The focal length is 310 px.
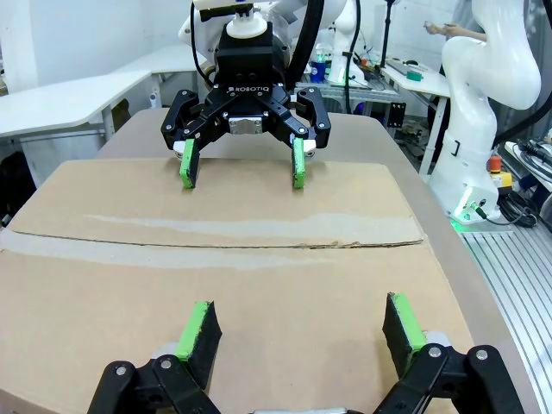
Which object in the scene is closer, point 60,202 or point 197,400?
point 197,400

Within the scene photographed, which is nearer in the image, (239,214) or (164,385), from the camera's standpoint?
(164,385)

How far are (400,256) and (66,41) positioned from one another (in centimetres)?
204.4

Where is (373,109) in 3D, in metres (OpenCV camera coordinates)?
(0.642, -0.788, 2.025)

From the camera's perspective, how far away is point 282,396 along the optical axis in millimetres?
139

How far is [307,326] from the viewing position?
0.571 ft

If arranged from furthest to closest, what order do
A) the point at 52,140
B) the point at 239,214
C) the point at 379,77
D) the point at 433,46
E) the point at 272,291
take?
1. the point at 433,46
2. the point at 379,77
3. the point at 52,140
4. the point at 239,214
5. the point at 272,291

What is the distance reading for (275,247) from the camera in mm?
226

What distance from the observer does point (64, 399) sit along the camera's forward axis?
0.124m

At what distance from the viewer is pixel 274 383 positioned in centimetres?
14.5

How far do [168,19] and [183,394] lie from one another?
3284mm

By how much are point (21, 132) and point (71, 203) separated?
734 millimetres

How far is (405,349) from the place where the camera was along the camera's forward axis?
0.332 feet

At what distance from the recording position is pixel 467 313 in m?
0.285

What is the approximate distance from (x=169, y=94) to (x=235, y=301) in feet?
8.335

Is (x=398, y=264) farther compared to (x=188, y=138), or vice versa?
(x=188, y=138)

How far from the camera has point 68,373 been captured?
0.137 meters

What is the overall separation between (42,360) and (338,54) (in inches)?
70.45

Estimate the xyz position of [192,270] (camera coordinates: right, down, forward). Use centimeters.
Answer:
(-6.2, 3.3, 20.7)

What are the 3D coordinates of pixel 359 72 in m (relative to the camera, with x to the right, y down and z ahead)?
(0.418, -0.816, 1.525)

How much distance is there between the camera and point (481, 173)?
0.584 m

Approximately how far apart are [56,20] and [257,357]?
198.1cm

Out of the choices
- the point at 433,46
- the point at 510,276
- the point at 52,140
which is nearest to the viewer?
the point at 510,276
